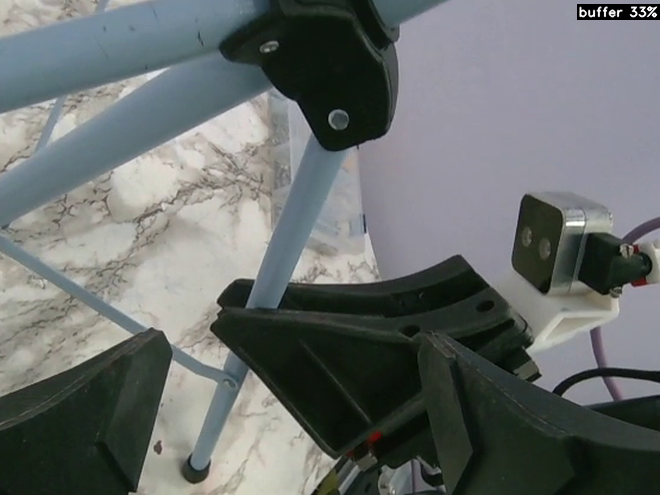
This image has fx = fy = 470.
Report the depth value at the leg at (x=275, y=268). 0.186 m
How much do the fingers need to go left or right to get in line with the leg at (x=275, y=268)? 0.008 m to the left
